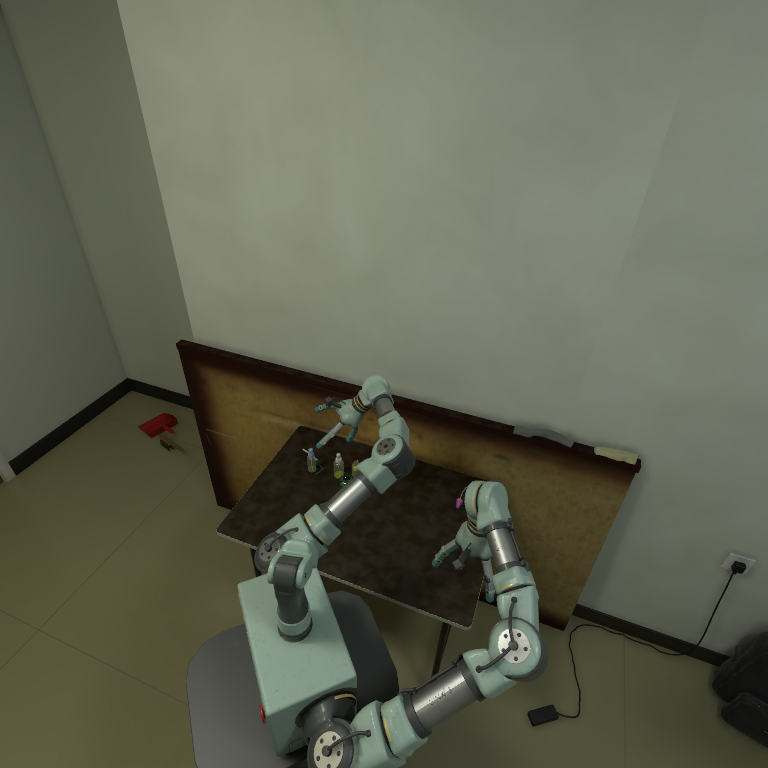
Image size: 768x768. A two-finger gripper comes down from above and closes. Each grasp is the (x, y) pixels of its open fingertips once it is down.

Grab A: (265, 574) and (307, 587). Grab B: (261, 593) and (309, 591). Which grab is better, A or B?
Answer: A

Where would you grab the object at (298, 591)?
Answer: [[262, 577], [312, 583]]

